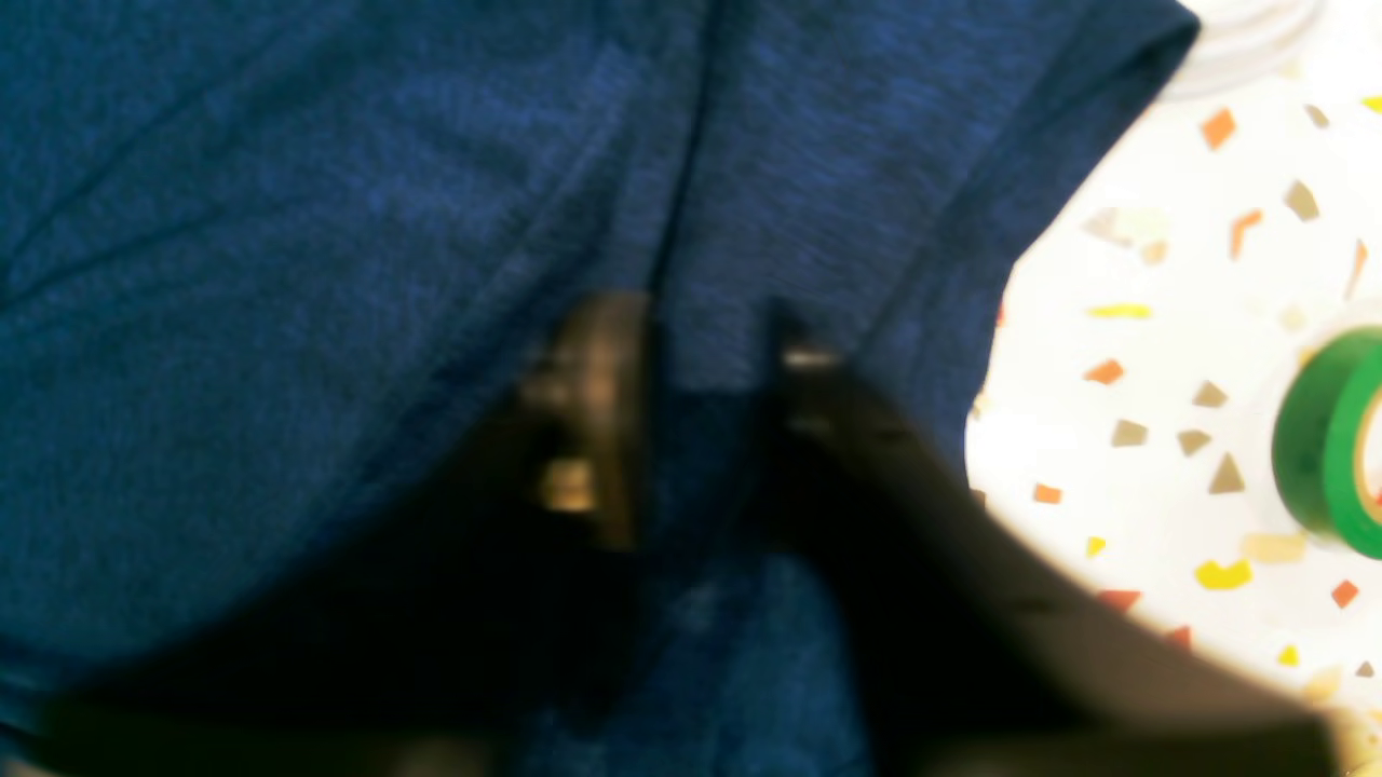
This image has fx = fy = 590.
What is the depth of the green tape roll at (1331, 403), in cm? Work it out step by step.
Actual size: about 4.3 cm
Edge pixels: (1326, 344), (1326, 533)
Apparent size = 533 - 344 = 189 px
Depth = focal length * actual size / apparent size = 590 * 4.3 / 189 = 13.4 cm
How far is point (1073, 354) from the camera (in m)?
0.134
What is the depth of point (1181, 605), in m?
0.140
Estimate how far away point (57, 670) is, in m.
0.154
